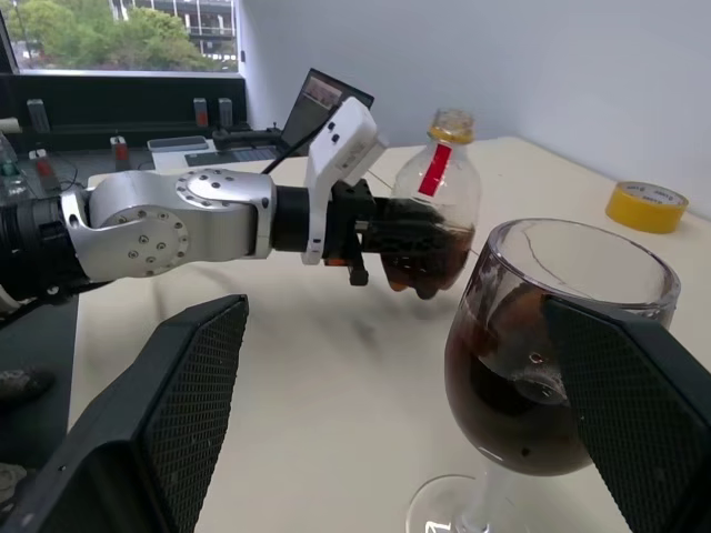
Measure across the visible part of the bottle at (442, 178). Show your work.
Actual span ≈ 14.5 cm
Edges: (411, 286), (462, 111)
Span in pixels = √((462 − 411)² + (286 − 111)²) = 182 px
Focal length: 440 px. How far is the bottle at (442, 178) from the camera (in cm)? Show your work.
Depth = focal length × actual span / span in pixels = 440 × 14.5 / 182 = 35.1 cm
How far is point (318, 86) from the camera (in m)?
1.074
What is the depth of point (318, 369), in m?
0.320
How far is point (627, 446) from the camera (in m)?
0.073
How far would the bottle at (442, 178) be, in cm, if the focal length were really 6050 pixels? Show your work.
Depth = focal length × actual span / span in pixels = 6050 × 14.5 / 182 = 482.0 cm
